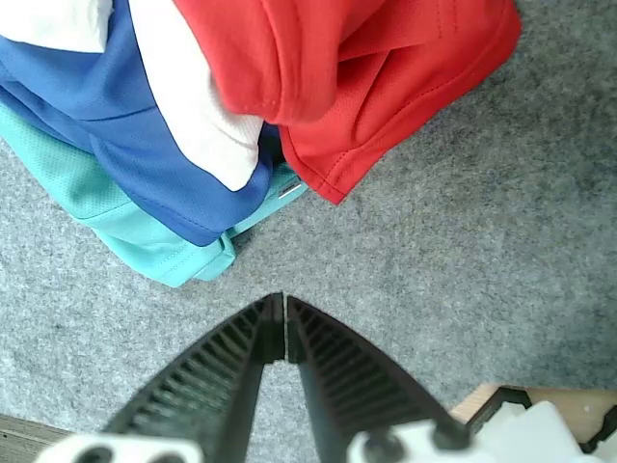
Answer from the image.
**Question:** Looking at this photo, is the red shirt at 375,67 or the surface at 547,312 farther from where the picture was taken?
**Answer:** As for the red shirt at 375,67 and the surface at 547,312, the farther away is the surface at 547,312.

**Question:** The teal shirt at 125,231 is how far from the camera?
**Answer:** The z-distance from the camera to the teal shirt at 125,231 is 22.7 centimetres.

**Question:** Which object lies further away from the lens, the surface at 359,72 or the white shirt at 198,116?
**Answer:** Between the surface at 359,72 and the white shirt at 198,116, the more distant from the lens is the surface at 359,72.

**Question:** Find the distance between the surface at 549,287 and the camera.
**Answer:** The image puts the surface at 549,287 at a depth of 21.9 centimetres.

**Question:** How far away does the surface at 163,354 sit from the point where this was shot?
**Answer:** In camera coordinates, the surface at 163,354 has a depth of 28.1 centimetres.

